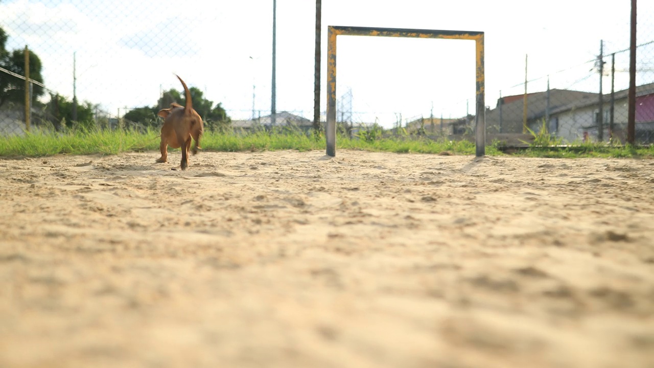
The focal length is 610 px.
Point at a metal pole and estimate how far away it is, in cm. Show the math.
Position in the image: (331, 93)
Opposite edges: (330, 26), (331, 156)
Apparent size = √((331 - 330)² + (156 - 26)²) = 130 px
Physical size ≈ 101.3 cm
Distance from the camera = focal length · physical size / apparent size = 610 · 101.3 / 130 = 475.3 cm
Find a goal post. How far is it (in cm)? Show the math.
Position in the image: (403, 33)
Opposite edges: (327, 69), (483, 76)
Apparent size = √((483 - 327)² + (76 - 69)²) = 156 px
Physical size ≈ 121.9 cm
Distance from the camera = focal length · physical size / apparent size = 610 · 121.9 / 156 = 476.7 cm
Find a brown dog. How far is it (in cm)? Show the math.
Position in the image: (180, 128)
Opposite edges: (182, 169), (183, 81)
Apparent size = √((183 - 182)² + (169 - 81)²) = 88 px
Physical size ≈ 54.5 cm
Distance from the camera = focal length · physical size / apparent size = 610 · 54.5 / 88 = 377.8 cm
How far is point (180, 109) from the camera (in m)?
3.822
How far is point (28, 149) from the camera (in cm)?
471.9
